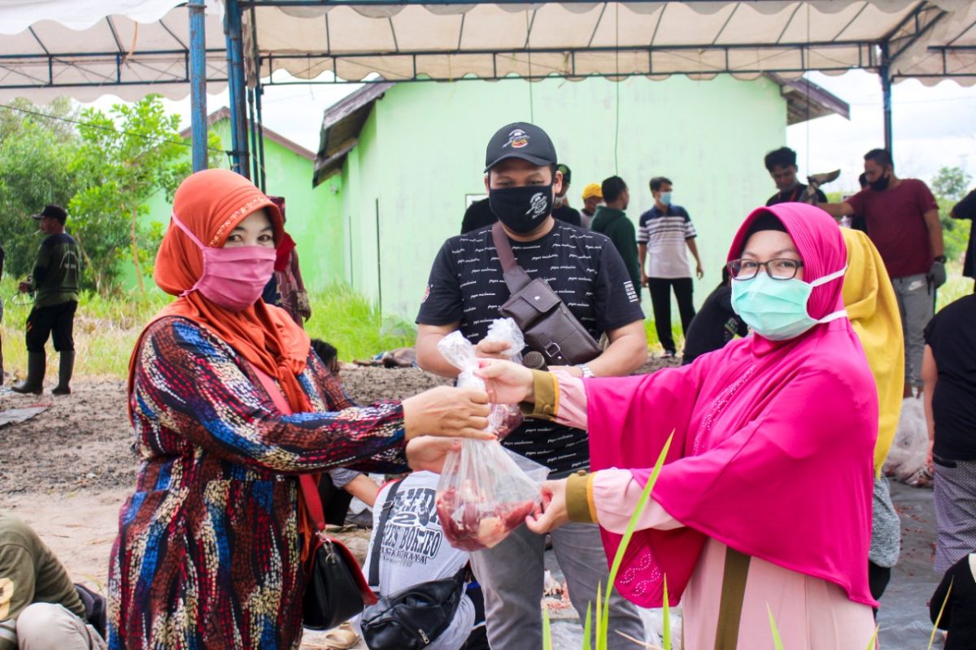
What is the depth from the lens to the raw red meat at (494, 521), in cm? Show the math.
Edges: (436, 499), (535, 510)
Physical size across the view ≈ 24.0 cm
Size in the image = √((535 - 436)² + (510 - 499)²) = 100 px
Focal length ≈ 910 px
Distance from the camera = focal length × physical size / size in the image = 910 × 24.0 / 100 = 218.4 cm
